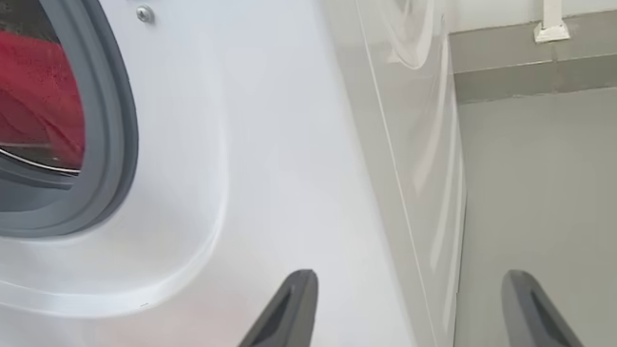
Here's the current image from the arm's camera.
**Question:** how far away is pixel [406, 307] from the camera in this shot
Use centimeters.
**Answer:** Around 30.1 cm

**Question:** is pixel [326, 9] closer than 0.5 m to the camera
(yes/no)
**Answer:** Yes

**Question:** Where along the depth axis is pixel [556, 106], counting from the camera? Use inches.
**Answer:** Around 31.0 in

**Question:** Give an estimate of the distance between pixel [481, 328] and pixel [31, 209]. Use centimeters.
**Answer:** Around 43.7 cm

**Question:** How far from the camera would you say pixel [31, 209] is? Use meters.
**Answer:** Around 0.395 m

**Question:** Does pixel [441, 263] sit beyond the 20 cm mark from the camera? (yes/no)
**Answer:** Yes

